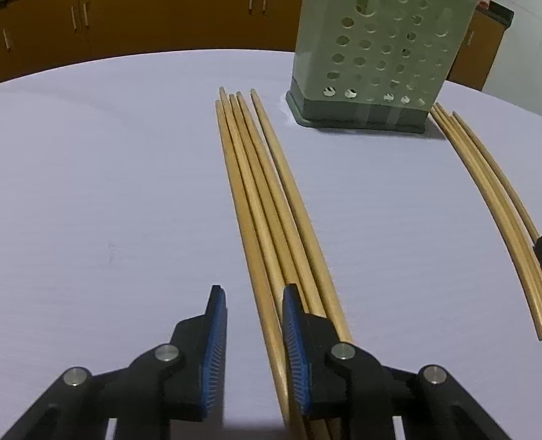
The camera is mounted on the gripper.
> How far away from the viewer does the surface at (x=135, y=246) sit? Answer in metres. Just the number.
0.147
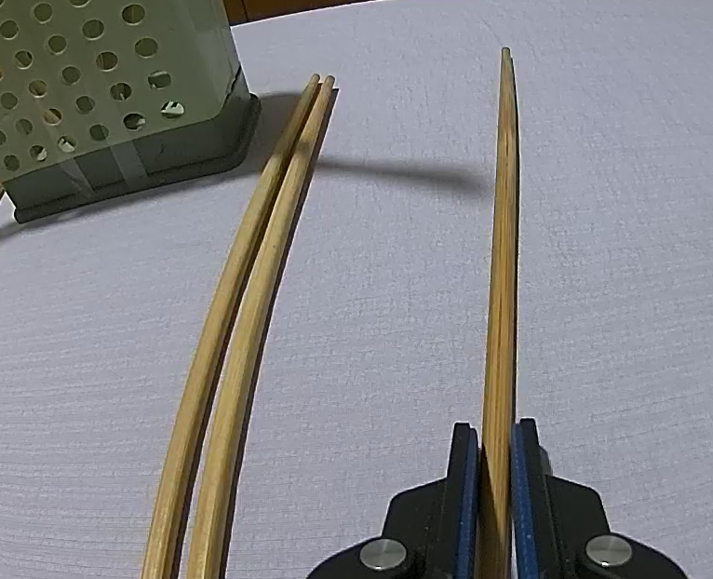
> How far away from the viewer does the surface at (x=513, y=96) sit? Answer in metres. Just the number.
0.225
